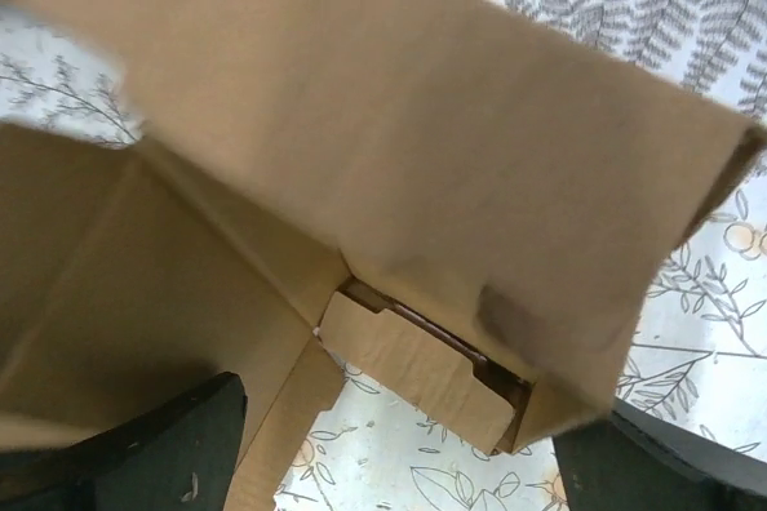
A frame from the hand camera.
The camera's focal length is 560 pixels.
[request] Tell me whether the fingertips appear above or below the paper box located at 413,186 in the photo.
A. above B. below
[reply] B.
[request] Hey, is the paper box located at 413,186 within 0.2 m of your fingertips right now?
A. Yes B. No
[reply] A.
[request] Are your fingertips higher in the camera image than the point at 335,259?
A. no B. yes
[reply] A.
